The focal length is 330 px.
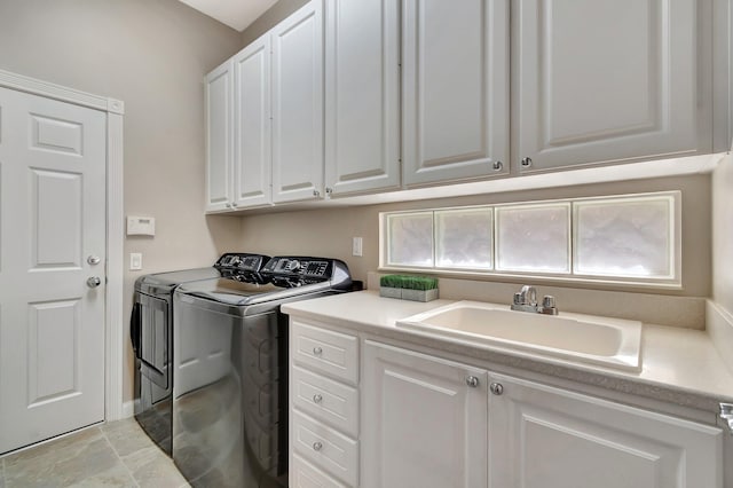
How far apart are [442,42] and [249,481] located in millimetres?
1966

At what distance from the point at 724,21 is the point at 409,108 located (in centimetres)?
91

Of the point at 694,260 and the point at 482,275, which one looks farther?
the point at 482,275

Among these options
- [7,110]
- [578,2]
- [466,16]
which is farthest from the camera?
[7,110]

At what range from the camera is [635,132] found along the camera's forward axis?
3.04ft

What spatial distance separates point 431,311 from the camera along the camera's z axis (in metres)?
1.34

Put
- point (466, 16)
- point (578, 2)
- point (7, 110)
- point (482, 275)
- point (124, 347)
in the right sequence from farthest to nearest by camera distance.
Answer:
point (124, 347), point (7, 110), point (482, 275), point (466, 16), point (578, 2)

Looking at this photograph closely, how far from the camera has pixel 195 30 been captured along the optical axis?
263 cm

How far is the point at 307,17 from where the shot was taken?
5.94 feet

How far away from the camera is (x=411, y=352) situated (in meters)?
1.08

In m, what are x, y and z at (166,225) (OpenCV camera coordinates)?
(-1.51, -0.14, 2.49)

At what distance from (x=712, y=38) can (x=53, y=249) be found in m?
3.09

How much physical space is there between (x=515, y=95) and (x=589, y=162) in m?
0.33

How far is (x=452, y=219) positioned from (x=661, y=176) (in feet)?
2.71

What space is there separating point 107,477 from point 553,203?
2.58 meters

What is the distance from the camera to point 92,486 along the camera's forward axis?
1.66m

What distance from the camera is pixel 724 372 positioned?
74cm

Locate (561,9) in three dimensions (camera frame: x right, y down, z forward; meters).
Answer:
(0.61, -0.73, 1.03)

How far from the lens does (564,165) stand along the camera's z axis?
1045 millimetres

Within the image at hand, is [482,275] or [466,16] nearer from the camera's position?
[466,16]

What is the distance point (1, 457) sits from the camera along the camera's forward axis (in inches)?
73.0

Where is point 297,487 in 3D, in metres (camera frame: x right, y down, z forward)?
(-0.30, 1.04, 1.41)

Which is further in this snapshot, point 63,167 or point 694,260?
point 63,167
